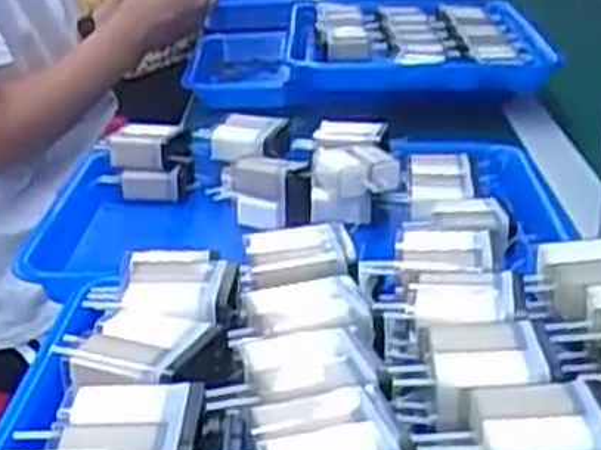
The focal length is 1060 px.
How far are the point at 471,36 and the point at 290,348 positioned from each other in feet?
2.320

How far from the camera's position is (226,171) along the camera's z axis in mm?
764

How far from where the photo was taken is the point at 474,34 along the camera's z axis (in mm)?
1088

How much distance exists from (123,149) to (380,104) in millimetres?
300

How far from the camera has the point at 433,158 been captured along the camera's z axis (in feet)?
2.544

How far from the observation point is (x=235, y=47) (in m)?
1.271

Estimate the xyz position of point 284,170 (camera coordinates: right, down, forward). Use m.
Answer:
(-0.011, -0.036, 0.701)

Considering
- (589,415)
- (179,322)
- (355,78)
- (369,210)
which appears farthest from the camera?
(355,78)

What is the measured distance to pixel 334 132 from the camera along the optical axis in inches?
31.18

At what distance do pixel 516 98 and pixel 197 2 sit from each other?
33.4cm

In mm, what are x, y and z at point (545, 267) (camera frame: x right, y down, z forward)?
(111, 20, 486)

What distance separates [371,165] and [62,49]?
503 mm

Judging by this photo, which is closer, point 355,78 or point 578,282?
point 578,282

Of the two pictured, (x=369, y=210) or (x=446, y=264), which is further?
(x=369, y=210)

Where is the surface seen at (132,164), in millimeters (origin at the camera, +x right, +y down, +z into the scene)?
(-125, -45, 785)

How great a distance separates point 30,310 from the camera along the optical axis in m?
1.023

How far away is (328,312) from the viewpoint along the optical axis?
0.440 meters

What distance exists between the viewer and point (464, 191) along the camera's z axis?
2.451ft

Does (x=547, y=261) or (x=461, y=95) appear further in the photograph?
(x=461, y=95)

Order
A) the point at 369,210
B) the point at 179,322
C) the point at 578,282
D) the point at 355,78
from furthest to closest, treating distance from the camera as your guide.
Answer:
the point at 355,78 → the point at 369,210 → the point at 578,282 → the point at 179,322

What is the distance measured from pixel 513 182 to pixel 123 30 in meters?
0.465

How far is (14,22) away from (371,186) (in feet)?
1.654

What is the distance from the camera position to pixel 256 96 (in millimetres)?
1009
